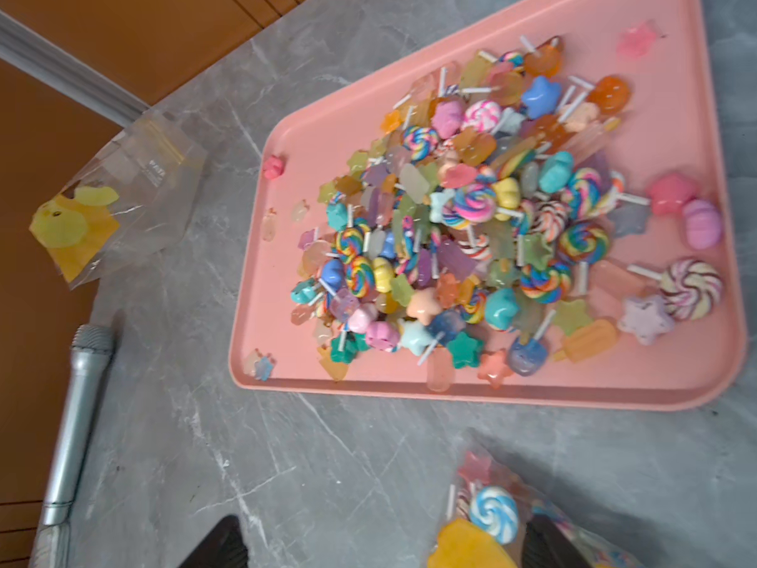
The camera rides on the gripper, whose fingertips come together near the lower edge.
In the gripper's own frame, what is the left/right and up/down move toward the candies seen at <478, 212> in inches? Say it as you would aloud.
right two inches, up one inch
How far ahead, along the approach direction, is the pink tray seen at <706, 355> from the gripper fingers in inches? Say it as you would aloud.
four inches
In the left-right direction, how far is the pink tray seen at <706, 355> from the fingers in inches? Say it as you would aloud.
right six inches
